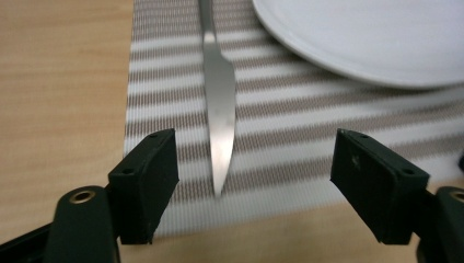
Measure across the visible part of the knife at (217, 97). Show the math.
Actual span: about 2.0 cm
Edges: (205, 98), (236, 96)
Span in pixels = sqrt((236 - 205)^2 + (98 - 96)^2) = 31 px
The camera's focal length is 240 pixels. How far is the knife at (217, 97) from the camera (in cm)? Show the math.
Depth = focal length * actual span / span in pixels = 240 * 2.0 / 31 = 15.5 cm
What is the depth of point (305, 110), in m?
0.156
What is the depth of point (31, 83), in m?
0.164
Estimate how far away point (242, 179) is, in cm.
13.0
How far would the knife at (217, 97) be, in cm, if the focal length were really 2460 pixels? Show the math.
Depth = focal length * actual span / span in pixels = 2460 * 2.0 / 31 = 158.7 cm
